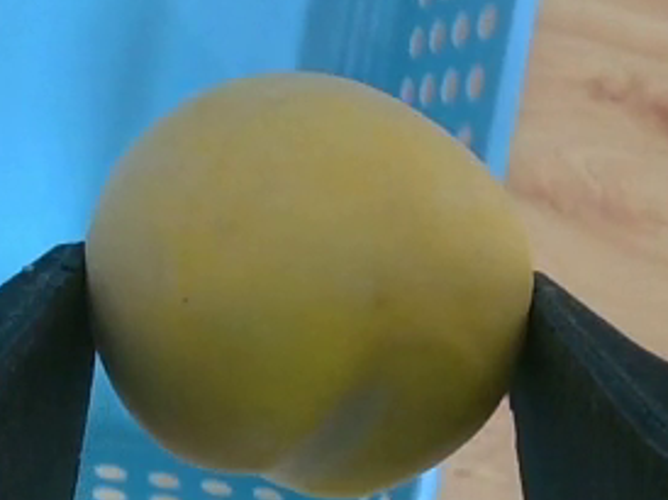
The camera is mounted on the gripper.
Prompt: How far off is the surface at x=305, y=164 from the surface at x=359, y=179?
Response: Going straight from the surface at x=359, y=179 to the surface at x=305, y=164 covers 7 mm.

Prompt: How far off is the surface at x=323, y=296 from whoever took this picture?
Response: In this image, the depth of the surface at x=323, y=296 is roughly 111 mm.

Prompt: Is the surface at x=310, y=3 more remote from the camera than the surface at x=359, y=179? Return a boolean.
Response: true

